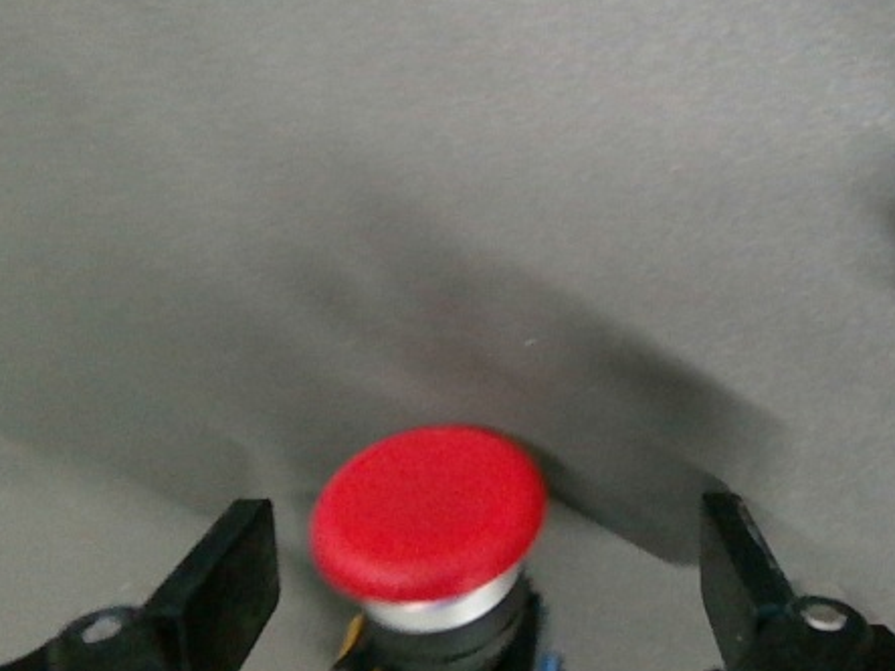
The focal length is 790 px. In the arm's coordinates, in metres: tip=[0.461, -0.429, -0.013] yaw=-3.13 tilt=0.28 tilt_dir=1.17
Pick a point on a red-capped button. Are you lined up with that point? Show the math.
Red-capped button: at (437, 510)
Where the gripper would land: (490, 553)
Offset right in the picture ≈ -0.003 m
Offset up in the picture ≈ 0.032 m
Picture right, in the arm's axes = (cos(yaw), sin(yaw)) = (cos(-3.13), sin(-3.13)) = (-1.000, -0.012)
Picture up, in the arm's axes = (-sin(yaw), cos(yaw)) = (0.012, -1.000)
Move = offset right × picture right + offset up × picture up = -0.003 × (-1.000, -0.012) + 0.032 × (0.012, -1.000) = (0.003, -0.032) m
New position = tip + move = (0.461, -0.429) + (0.003, -0.032) = (0.464, -0.461) m
Length of the move = √(0.003² + (-0.032)²) = 0.032 m
Lined up (within 0.02 m)? 0.032 ≥ 0.02, so no
